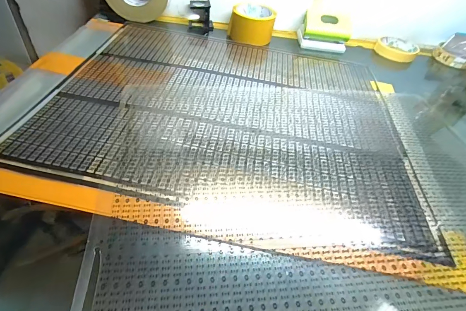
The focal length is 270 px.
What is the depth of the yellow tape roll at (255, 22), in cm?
59.3
